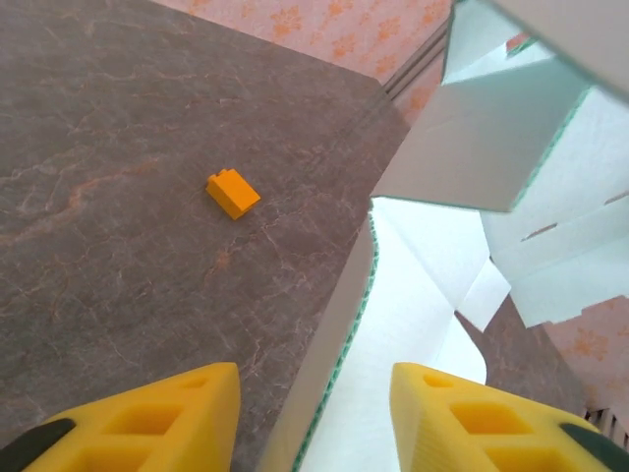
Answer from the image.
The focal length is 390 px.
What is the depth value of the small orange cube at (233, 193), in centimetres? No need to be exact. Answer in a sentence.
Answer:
The small orange cube at (233, 193) sits 34 centimeters from the camera.
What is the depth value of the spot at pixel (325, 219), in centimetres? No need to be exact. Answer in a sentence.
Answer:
The spot at pixel (325, 219) sits 44 centimeters from the camera.
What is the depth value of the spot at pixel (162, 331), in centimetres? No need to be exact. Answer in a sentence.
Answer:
The spot at pixel (162, 331) sits 26 centimeters from the camera.
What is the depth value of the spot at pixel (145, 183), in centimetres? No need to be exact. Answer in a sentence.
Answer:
The spot at pixel (145, 183) sits 31 centimeters from the camera.
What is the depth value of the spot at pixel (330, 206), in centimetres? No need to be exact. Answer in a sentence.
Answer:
The spot at pixel (330, 206) sits 46 centimeters from the camera.
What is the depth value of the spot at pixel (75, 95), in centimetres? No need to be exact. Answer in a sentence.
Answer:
The spot at pixel (75, 95) sits 31 centimeters from the camera.
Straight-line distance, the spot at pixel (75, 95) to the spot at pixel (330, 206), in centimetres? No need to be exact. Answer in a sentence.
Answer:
A straight line from the spot at pixel (75, 95) to the spot at pixel (330, 206) would be 27 centimeters long.
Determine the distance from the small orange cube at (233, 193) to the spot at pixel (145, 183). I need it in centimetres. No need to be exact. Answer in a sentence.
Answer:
A straight line from the small orange cube at (233, 193) to the spot at pixel (145, 183) would be 7 centimeters long.
